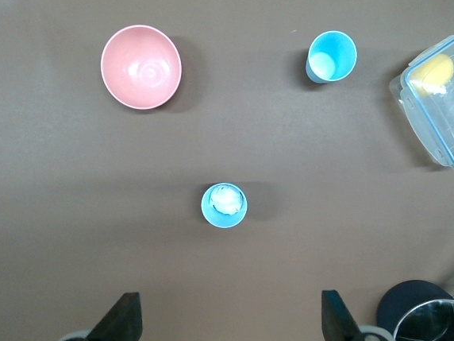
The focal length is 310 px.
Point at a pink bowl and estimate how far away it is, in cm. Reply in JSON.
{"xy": [140, 59], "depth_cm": 54.4}
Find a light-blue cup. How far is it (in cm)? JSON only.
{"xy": [332, 51], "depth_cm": 53.4}
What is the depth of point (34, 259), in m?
0.609
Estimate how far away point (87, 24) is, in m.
0.545
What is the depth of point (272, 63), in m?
0.556
